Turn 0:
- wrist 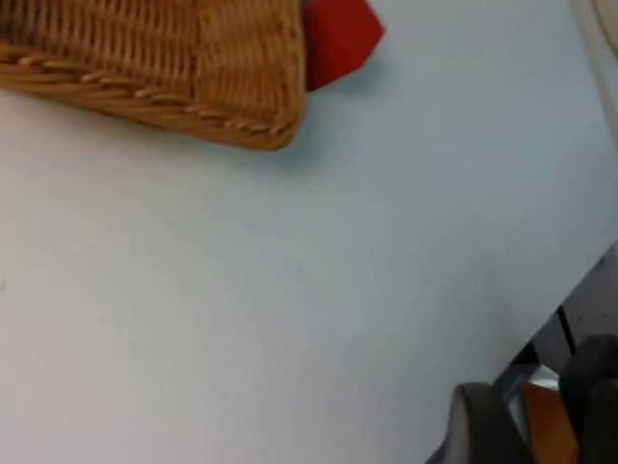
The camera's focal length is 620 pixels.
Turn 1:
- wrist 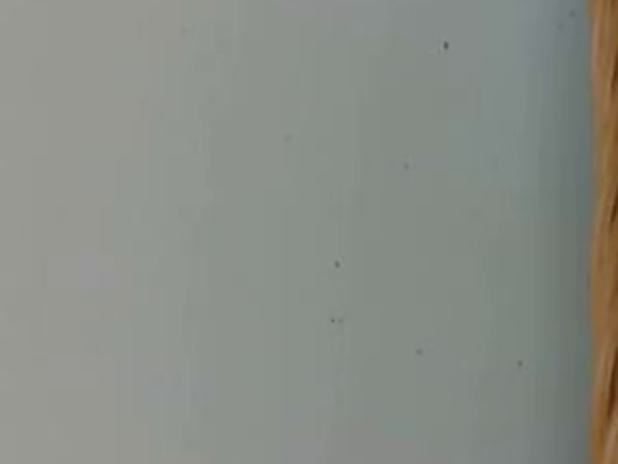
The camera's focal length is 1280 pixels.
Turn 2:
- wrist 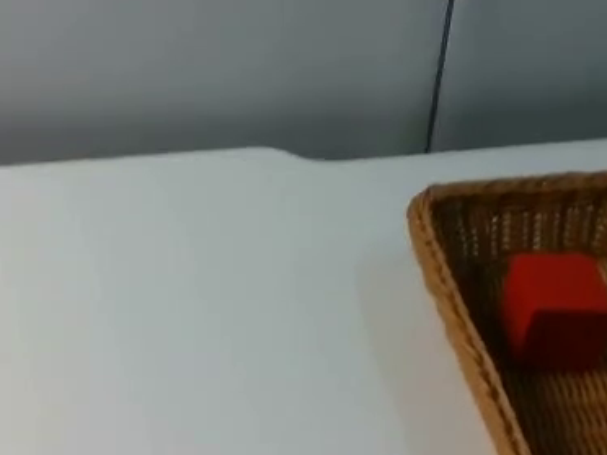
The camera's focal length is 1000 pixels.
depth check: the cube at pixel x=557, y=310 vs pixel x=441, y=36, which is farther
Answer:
pixel x=441, y=36
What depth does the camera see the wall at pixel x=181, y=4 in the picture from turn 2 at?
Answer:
approximately 0.771 metres
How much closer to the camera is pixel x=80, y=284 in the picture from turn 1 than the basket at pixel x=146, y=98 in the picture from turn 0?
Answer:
0.060 metres
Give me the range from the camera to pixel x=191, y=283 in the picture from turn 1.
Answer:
approximately 0.248 metres
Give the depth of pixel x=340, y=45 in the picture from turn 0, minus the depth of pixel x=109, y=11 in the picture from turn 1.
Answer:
0.152 metres
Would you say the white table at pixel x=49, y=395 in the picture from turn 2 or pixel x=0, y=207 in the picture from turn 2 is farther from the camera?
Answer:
pixel x=0, y=207 in the picture from turn 2
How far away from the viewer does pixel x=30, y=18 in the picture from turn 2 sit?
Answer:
approximately 0.761 metres
